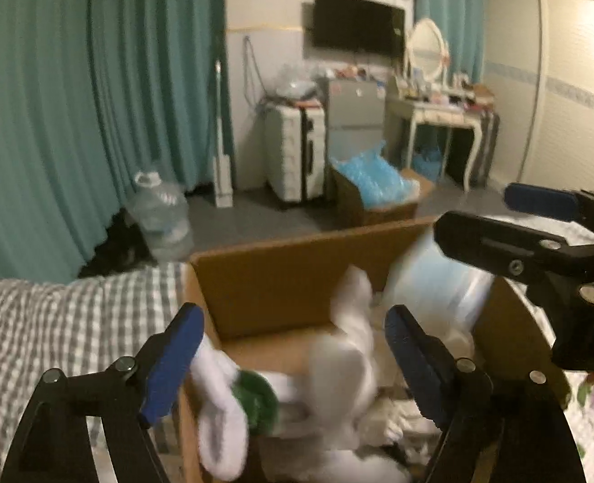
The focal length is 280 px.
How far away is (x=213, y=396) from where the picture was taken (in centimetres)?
10.4

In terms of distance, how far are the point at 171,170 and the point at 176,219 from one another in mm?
691

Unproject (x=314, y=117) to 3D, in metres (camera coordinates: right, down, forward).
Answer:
(0.095, -0.660, 1.393)

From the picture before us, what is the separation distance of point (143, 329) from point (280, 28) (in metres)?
1.824

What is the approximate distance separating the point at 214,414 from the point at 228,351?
5.27 inches

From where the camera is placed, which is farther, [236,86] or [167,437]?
[236,86]

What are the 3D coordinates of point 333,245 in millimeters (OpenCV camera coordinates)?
(26, 3, 195)

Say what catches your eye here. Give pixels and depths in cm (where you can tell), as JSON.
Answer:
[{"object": "grey checked blanket", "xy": [22, 329]}, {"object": "brown cardboard box", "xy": [294, 288], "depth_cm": 21.2}]

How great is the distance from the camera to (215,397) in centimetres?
10.4

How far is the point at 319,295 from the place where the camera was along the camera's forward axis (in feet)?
0.738

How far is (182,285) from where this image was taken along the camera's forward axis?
0.292 metres

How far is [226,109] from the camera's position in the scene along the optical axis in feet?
5.306

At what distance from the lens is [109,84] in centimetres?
124.6

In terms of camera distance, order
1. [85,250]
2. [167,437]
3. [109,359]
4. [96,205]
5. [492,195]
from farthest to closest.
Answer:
[492,195]
[96,205]
[85,250]
[109,359]
[167,437]

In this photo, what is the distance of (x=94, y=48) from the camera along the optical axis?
104.4 cm

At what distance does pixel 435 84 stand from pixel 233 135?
1.558m

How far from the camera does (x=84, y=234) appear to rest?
1138mm

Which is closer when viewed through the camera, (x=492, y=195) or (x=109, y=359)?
(x=109, y=359)
